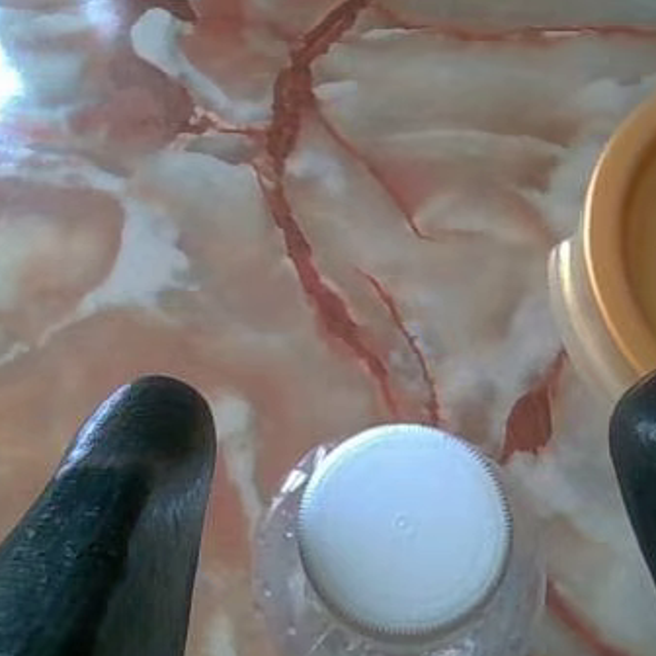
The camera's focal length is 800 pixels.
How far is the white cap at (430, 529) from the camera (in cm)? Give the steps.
Actual size ≈ 2.9 cm
Edges: (299, 529), (510, 529)
Size in pixels = 510 - 299 = 211 px
Distance = focal length * actual size / size in pixels = 800 * 2.9 / 211 = 11.0 cm
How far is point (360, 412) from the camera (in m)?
0.24
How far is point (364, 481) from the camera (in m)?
0.11
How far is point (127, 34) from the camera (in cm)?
30.9
